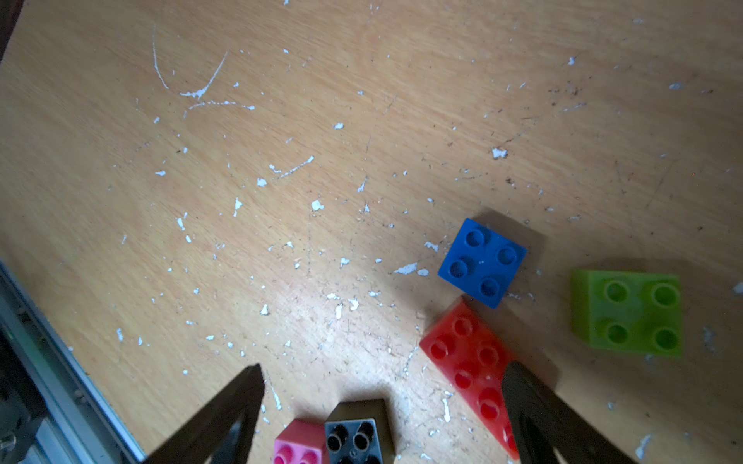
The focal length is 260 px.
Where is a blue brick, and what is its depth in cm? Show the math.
Position in the image: (483, 260)
Opposite edges: (465, 292), (497, 234)
Size in the image = √((497 - 465)² + (292 - 234)²) = 66 px
True size ≈ 3.1 cm
Distance = focal length · true size / size in the image = 260 · 3.1 / 66 = 12.2 cm
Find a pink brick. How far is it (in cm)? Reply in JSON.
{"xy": [300, 442], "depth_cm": 15.1}
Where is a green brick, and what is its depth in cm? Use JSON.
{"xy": [625, 305], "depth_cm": 11.1}
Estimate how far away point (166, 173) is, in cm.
22.2
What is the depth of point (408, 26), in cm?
16.8
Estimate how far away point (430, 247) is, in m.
0.155
